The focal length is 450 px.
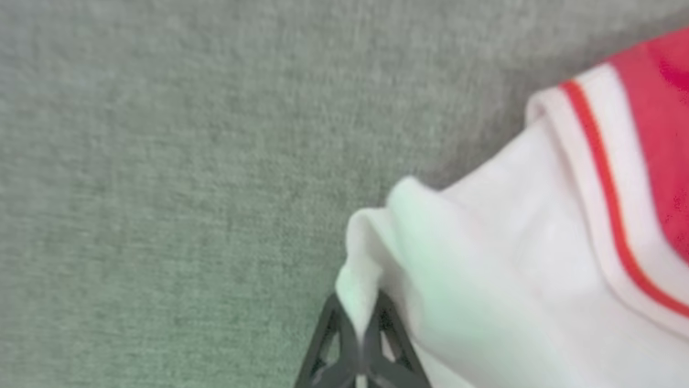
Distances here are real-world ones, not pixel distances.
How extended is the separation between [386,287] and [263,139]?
40 mm

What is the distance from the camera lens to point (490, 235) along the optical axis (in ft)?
0.29

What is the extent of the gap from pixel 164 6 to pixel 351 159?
0.05 meters

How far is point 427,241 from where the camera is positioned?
0.283 ft

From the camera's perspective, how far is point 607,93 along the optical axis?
8.4 cm

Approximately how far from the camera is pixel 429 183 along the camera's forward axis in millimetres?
95

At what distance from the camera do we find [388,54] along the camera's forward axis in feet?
0.30

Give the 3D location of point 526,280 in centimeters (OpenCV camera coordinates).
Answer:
(3.7, 1.7, 8.7)

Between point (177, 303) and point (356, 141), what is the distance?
53mm

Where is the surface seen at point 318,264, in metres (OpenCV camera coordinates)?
(-0.006, 0.016, 0.097)

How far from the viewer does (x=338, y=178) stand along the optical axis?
3.74 inches

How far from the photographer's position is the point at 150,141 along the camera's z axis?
3.71 inches

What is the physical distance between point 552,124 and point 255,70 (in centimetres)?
5.8

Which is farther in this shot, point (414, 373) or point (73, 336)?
point (73, 336)

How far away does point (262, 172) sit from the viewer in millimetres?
95

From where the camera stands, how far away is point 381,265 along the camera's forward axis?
0.09 meters

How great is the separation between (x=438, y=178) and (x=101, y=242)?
0.239 ft

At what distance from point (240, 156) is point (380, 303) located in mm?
42

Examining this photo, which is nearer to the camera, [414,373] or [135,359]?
[414,373]

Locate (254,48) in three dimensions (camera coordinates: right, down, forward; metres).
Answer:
(-0.017, -0.028, 0.093)
